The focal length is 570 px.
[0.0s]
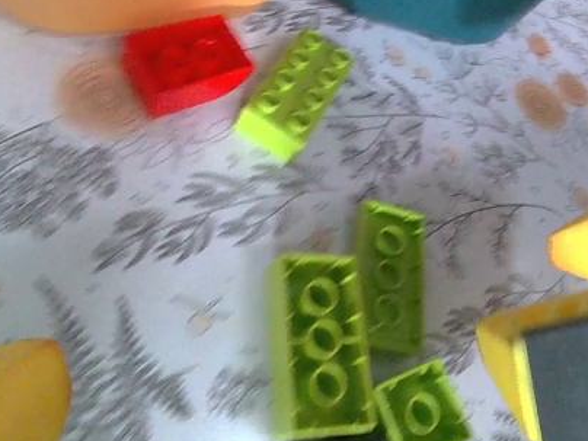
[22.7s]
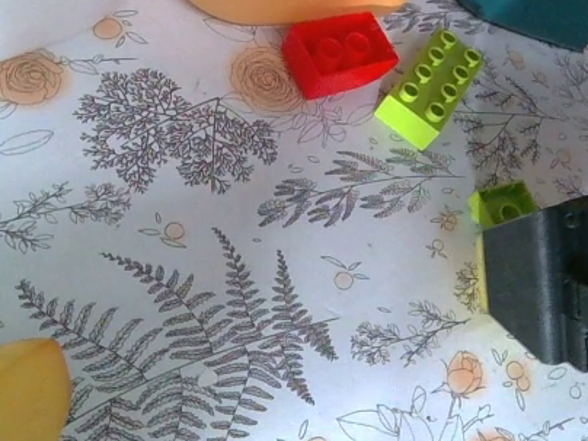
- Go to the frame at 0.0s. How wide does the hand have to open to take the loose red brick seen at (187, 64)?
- Roughly 1.4 inches
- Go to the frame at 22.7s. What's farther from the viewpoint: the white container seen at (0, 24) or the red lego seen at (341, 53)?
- The red lego
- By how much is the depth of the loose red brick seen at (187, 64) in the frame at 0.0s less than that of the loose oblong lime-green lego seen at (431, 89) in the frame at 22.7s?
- 1.7 inches
